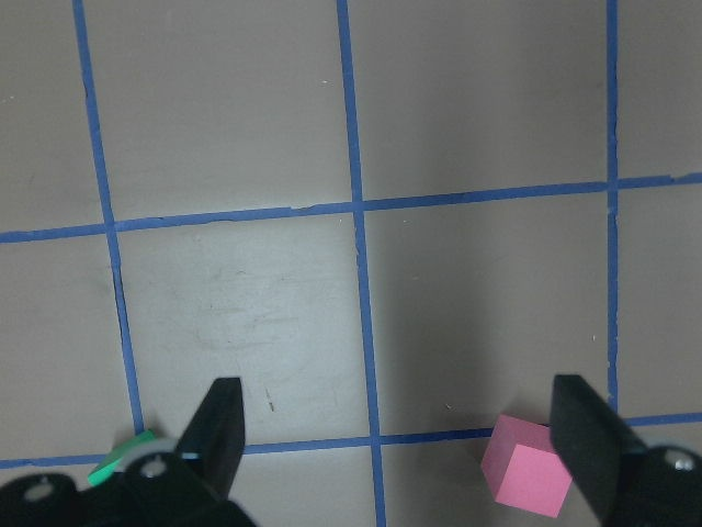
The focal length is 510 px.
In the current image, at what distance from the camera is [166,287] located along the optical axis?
491 millimetres

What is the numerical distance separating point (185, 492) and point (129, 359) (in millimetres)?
460

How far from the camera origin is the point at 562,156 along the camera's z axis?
1.539 feet

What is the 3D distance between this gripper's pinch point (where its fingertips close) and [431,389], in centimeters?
36.3

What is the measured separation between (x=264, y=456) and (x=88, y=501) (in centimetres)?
45.0

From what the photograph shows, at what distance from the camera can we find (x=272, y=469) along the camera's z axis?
521mm

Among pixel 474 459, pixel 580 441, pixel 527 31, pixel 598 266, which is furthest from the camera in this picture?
pixel 474 459

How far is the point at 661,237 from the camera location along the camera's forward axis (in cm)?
48.1

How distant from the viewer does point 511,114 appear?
463mm

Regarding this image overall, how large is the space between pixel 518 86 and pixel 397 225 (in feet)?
0.539

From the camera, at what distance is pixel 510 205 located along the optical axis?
18.77 inches

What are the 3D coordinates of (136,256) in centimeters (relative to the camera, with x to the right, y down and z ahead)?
(-21.2, -0.5, 48.7)

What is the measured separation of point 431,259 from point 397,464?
0.212 meters

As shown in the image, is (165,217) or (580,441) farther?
(165,217)

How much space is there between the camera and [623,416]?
509 millimetres

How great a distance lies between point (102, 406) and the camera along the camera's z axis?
1.678 feet

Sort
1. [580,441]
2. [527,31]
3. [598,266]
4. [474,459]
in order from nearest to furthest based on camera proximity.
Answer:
[580,441] < [527,31] < [598,266] < [474,459]

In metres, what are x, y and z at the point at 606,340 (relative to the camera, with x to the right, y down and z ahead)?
(0.239, 0.077, 0.497)

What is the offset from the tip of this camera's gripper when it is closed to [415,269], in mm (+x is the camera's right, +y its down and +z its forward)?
(41, -31, 328)

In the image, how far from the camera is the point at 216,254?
1.595 feet

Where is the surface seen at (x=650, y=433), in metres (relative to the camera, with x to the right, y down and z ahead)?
(0.291, 0.171, 0.511)

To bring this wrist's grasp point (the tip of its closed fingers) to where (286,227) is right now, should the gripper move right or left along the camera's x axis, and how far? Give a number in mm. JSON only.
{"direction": "left", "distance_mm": 80}

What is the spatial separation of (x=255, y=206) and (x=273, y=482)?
280mm

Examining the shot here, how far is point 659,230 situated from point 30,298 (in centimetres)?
60.3

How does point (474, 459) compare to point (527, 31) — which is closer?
point (527, 31)

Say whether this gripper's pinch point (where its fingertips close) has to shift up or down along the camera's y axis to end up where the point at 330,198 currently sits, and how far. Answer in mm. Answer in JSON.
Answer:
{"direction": "up", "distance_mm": 98}

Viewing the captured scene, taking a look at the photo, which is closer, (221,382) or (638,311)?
(221,382)
